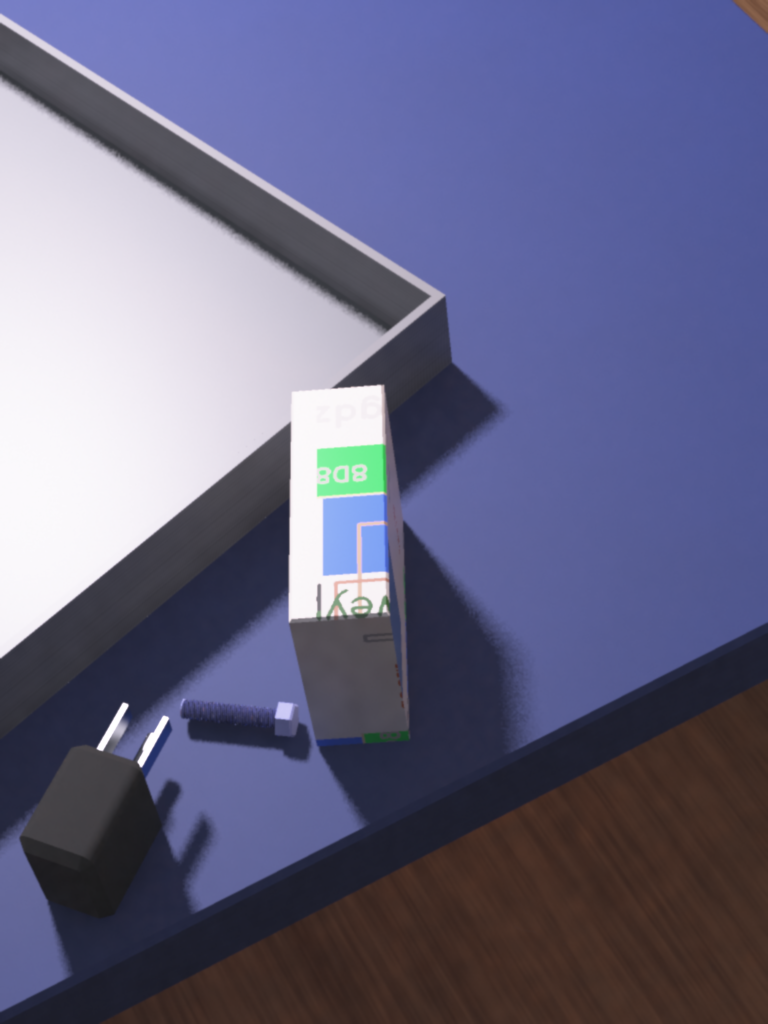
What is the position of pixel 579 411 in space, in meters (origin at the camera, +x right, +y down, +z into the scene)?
(0.062, -0.032, 0.650)

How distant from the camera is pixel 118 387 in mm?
671

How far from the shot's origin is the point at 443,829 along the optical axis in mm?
582

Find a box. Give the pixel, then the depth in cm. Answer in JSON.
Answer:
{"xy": [348, 567], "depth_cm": 54.1}

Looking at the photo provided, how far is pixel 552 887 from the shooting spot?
1279 millimetres

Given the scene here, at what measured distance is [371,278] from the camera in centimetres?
66.5

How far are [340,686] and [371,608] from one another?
34mm

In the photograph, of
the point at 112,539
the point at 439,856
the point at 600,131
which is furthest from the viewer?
the point at 439,856

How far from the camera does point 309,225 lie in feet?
2.210

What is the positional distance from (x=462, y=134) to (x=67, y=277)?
15.2 centimetres

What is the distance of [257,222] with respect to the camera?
700 mm

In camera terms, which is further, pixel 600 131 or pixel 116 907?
pixel 600 131

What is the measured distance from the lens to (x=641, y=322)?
2.201ft

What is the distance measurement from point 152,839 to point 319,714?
0.189ft

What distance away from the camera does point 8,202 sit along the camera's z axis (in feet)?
2.400

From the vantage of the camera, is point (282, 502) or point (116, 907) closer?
point (116, 907)

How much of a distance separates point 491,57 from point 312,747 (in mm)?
303

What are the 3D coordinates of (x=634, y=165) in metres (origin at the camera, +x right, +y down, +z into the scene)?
(0.088, -0.122, 0.717)
